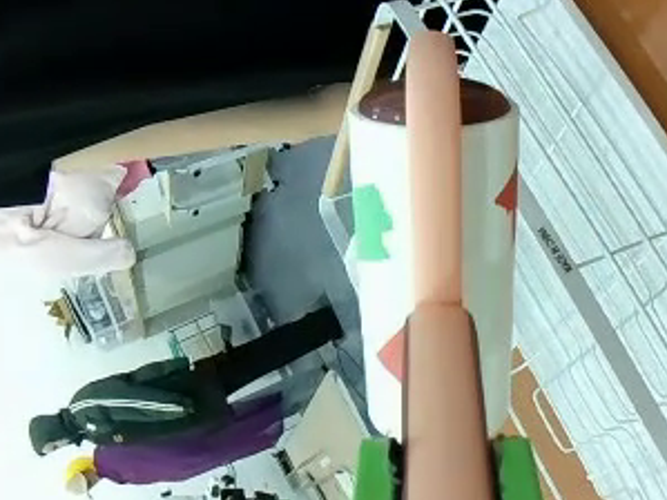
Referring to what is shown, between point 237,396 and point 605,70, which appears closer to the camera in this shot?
point 605,70

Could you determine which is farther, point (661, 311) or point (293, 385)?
point (293, 385)

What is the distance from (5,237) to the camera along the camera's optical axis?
9.584 ft

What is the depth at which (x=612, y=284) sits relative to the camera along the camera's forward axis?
628mm

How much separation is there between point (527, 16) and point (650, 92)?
0.125 m

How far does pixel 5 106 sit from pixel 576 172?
452 mm

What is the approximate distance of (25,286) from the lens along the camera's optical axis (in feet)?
19.964

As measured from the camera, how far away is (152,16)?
594mm

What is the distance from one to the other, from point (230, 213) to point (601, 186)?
4.293m

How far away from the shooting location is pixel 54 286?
241.01 inches

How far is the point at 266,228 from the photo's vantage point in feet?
16.488

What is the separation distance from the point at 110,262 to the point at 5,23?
262.4 centimetres

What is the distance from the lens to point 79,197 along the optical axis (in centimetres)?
287.0

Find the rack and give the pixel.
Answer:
(648, 309)

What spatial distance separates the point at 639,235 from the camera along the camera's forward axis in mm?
584

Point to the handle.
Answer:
(440,398)

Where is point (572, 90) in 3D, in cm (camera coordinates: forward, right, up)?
(59.0, 17.9, 12.3)

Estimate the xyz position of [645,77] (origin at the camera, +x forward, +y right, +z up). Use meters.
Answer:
(0.527, 0.215, 0.124)

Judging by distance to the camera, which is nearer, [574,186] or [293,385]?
[574,186]
